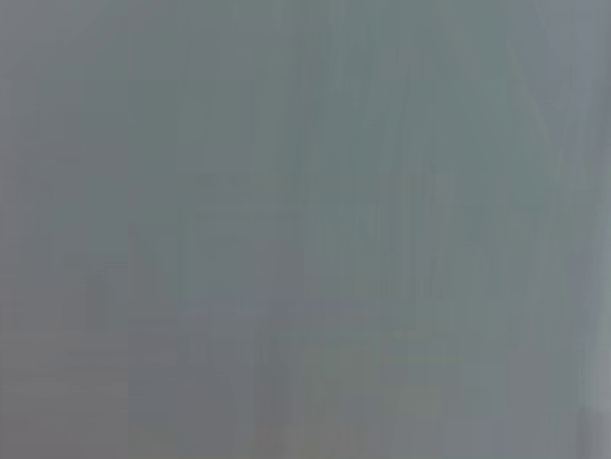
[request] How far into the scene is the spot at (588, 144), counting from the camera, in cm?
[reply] 86.4
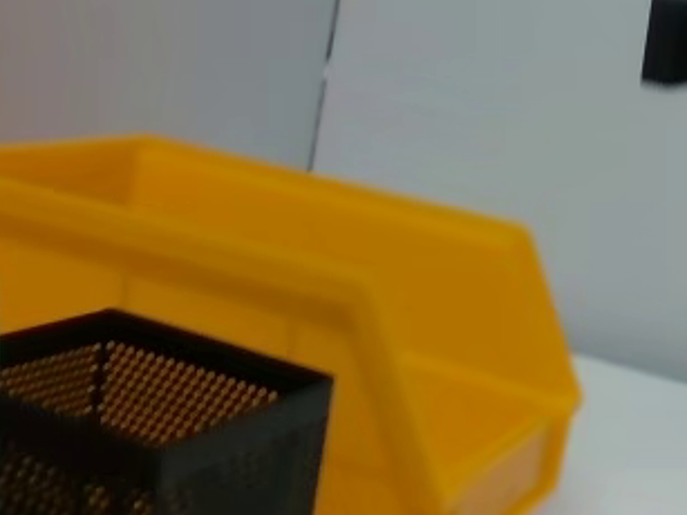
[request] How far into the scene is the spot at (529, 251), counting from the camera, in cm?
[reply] 52.5
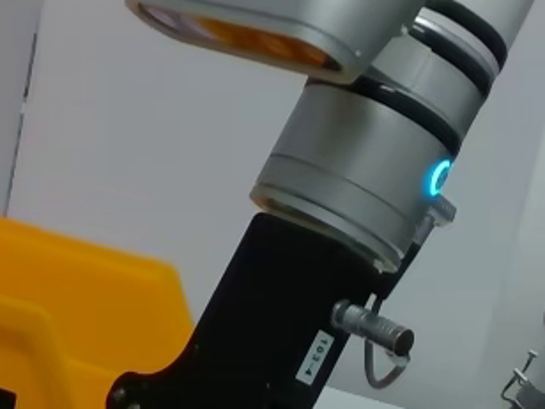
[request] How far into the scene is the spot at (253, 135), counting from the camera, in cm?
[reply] 85.0
